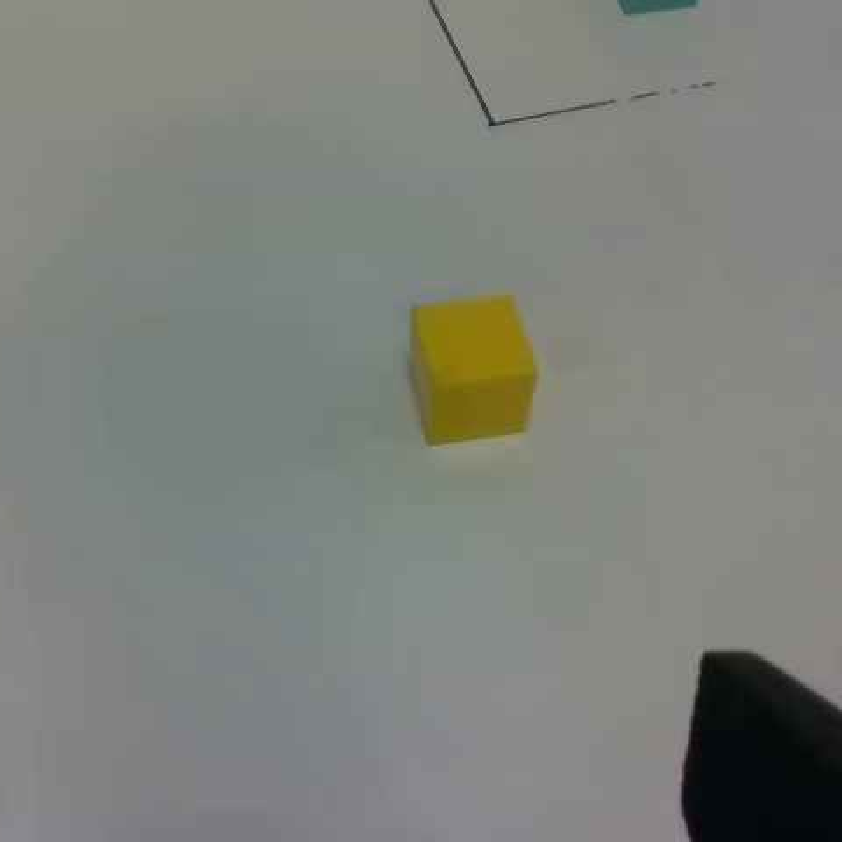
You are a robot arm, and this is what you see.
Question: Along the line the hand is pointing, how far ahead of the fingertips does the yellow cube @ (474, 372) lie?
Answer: 266 mm

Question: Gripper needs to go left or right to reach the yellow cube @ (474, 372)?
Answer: Right

